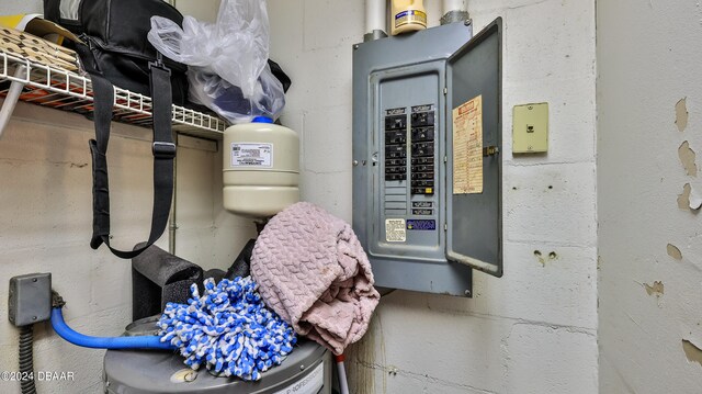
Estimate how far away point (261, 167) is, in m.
0.897
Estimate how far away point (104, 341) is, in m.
0.652
